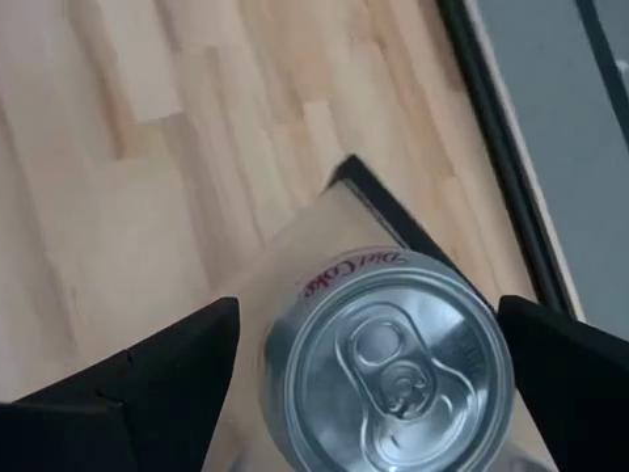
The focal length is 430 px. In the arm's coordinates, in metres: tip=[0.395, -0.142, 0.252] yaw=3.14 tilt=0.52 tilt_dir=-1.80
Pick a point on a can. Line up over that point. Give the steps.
Can: at (381, 340)
Where the gripper would land: (373, 311)
Gap right in the image ≈ -0.003 m
Gap up in the image ≈ -0.006 m
Image right, in the arm's axes = (cos(yaw), sin(yaw)) = (cos(3.14), sin(3.14)) = (-1.000, 0.002)
Image up, in the arm's axes = (-sin(yaw), cos(yaw)) = (-0.002, -1.000)
Move = gap right * image right + gap up * image up = -0.003 * (-1.000, 0.002) + (-0.006) * (-0.002, -1.000) = (0.003, 0.006) m
New position = tip + move = (0.395, -0.142) + (0.003, 0.006) = (0.398, -0.136) m
Distance to move = sqrt(0.003^2 + 0.006^2) = 0.007 m
Lined up already (within 0.02 m)? 0.007 < 0.02, so yes
